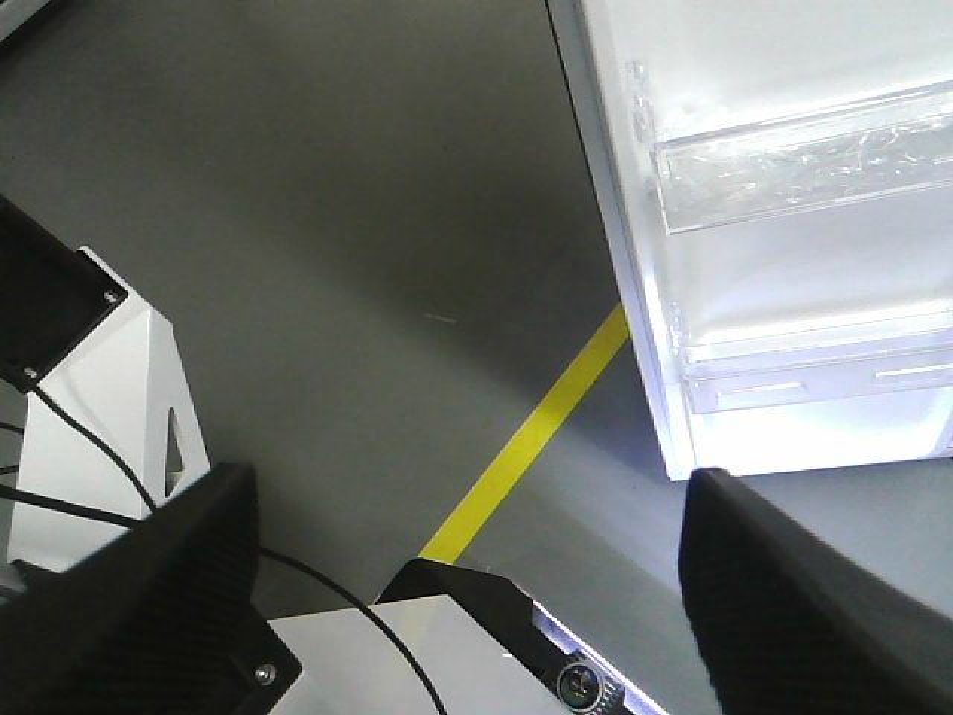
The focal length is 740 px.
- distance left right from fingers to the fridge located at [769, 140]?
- Right by 19.3 centimetres.
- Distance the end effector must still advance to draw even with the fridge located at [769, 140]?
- 40.0 centimetres.
